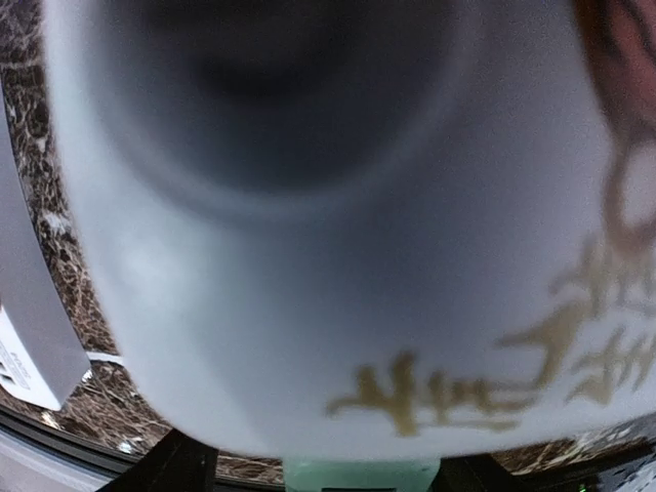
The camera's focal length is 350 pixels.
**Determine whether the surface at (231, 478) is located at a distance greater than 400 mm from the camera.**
Nope.

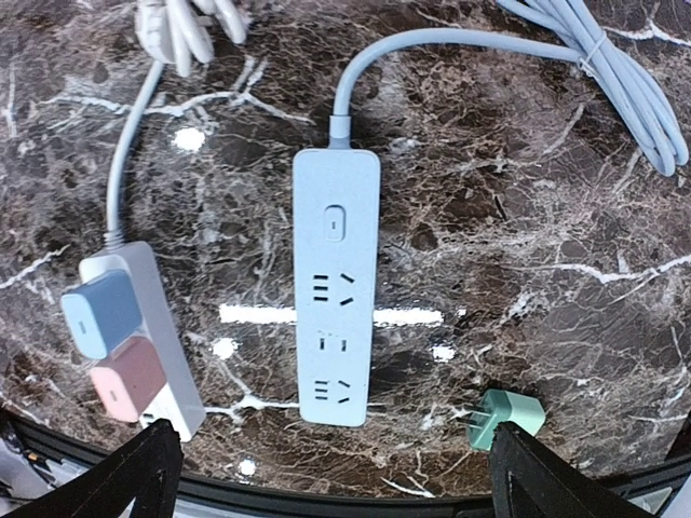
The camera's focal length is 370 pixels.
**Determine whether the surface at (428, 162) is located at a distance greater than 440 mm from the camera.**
Nope.

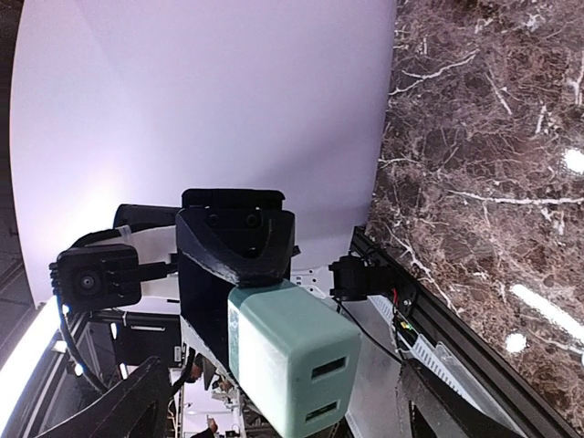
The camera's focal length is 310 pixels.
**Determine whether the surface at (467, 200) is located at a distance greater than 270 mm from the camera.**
Yep.

